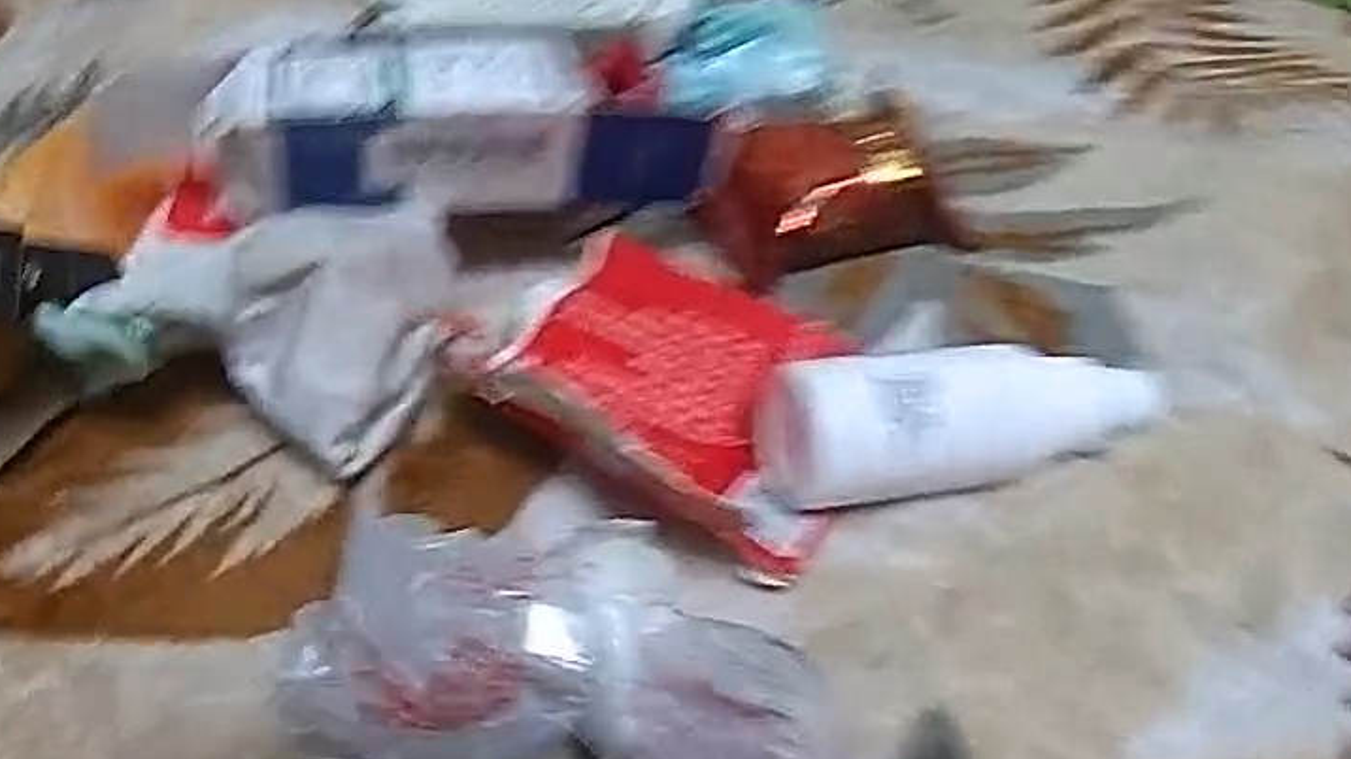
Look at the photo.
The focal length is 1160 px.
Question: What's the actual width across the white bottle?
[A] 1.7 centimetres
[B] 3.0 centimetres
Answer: [B] 3.0 centimetres

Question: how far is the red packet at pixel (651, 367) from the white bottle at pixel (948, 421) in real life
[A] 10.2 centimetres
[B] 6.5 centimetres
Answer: [B] 6.5 centimetres

